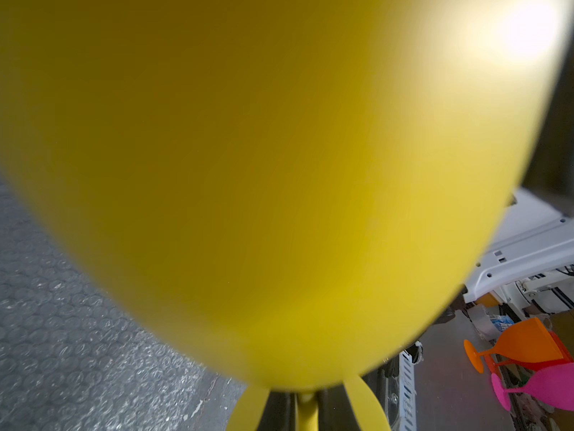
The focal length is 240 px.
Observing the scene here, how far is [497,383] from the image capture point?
569mm

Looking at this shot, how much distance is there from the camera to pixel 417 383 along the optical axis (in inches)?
15.72

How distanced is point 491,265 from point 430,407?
247 mm

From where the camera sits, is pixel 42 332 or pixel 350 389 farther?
pixel 42 332

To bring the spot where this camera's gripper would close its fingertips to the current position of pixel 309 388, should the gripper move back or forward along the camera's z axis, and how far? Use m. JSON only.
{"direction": "back", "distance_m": 0.024}

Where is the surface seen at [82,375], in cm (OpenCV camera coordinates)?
(-15.1, 11.2, 19.0)

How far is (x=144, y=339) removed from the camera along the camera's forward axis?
0.223m

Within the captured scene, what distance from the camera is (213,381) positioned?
235 millimetres

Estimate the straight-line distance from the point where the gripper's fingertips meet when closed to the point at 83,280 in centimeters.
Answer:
22.1

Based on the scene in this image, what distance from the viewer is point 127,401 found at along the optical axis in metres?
0.196

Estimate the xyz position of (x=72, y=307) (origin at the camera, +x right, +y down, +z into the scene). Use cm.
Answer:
(-17.2, 6.9, 20.8)

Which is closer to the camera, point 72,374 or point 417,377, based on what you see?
point 72,374

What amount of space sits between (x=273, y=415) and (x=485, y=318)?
86.7 cm

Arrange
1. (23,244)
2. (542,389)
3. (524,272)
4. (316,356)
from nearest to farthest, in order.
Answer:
(316,356) < (23,244) < (524,272) < (542,389)

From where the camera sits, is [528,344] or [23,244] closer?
[23,244]

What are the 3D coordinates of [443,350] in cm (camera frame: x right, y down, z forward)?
(35.0, 27.9, 50.6)

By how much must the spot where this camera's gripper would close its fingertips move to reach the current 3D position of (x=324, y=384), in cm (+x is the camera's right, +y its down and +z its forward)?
(0.4, -0.5, -2.5)

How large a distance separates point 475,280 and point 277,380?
0.398 meters

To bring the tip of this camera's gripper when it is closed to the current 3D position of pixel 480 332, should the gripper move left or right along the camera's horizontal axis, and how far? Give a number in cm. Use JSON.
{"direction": "right", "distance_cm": 56.6}

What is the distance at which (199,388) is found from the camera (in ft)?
0.742

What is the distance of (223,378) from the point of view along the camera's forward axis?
0.241m

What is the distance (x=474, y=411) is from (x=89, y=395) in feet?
2.108

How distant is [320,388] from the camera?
0.237ft

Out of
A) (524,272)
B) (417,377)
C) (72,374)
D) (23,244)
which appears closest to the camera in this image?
(72,374)

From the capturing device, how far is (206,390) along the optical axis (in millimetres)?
228

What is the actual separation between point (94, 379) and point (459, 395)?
0.603m

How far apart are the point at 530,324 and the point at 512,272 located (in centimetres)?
36.2
